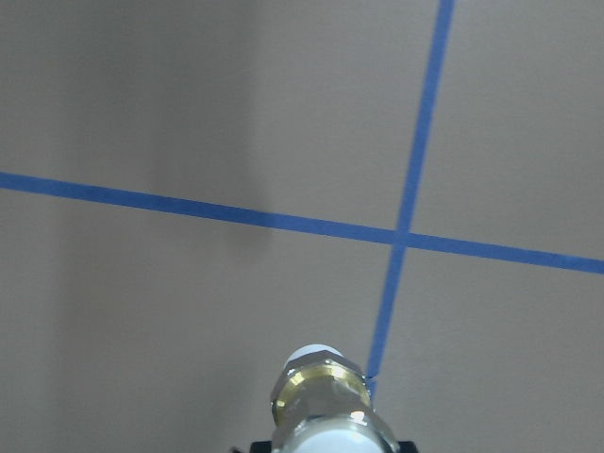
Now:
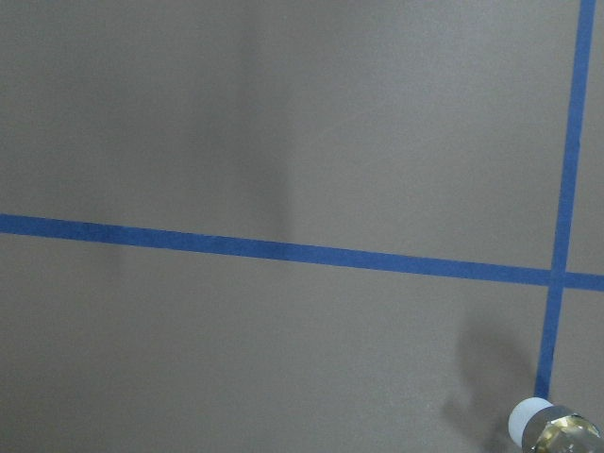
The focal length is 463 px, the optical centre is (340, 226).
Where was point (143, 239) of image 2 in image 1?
[32, 184]
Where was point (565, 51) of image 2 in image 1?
[431, 23]
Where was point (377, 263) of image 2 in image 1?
[243, 216]
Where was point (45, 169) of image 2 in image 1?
out of view
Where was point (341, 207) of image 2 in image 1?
[209, 163]
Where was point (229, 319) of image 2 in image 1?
[109, 258]
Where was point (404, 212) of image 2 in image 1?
[268, 171]
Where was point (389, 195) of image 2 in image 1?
[254, 155]
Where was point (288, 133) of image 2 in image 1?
[160, 94]
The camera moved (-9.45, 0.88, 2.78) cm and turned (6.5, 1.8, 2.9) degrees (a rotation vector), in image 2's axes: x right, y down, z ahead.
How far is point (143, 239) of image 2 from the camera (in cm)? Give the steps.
In image 1: (32, 184)
Lens distortion: small
With the camera's turn undone = (32, 184) rotated by (-6.5, -1.8, -2.9) degrees = (11, 253)
Shift in x = 11 − 143 = -132 px
Pixels from centre = 11 − 340 = -329 px
Depth = (focal length × move right − pixels from centre × move ahead) ÷ shift = (463 × (-9.45) − (-329) × 2.78) ÷ (-132) = (-4375.35 − (-914.62)) ÷ (-132) = -3460.73 ÷ (-132) = 26.2 cm
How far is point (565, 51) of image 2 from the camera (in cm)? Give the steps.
In image 1: (431, 23)
Lens distortion: small
With the camera's turn undone = (431, 23) rotated by (-6.5, -1.8, -2.9) degrees = (404, 80)
Shift in x = 404 − 565 = -161 px
Pixels from centre = 404 − 340 = 64 px
Depth = (focal length × move right − pixels from centre × move ahead) ÷ shift = (463 × (-9.45) − 64 × 2.78) ÷ (-161) = (-4375.35 − 177.92) ÷ (-161) = -4553.27 ÷ (-161) = 28.3 cm
